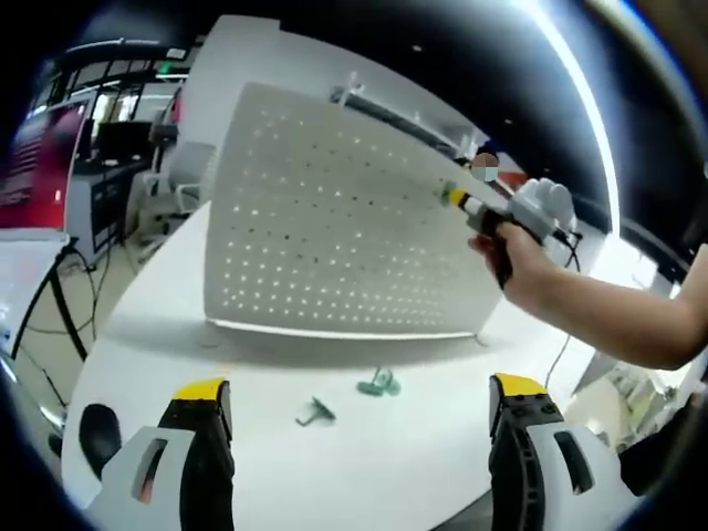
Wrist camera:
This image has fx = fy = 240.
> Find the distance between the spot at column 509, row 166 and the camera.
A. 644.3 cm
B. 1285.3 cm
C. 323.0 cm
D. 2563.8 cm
C
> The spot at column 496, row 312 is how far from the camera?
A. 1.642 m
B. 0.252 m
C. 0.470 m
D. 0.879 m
D
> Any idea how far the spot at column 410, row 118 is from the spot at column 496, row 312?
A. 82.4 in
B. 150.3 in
A
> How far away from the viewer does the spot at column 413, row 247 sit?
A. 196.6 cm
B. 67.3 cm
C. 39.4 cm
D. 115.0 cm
C
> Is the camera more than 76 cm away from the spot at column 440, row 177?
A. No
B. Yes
A
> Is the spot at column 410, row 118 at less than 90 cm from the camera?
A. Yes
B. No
B
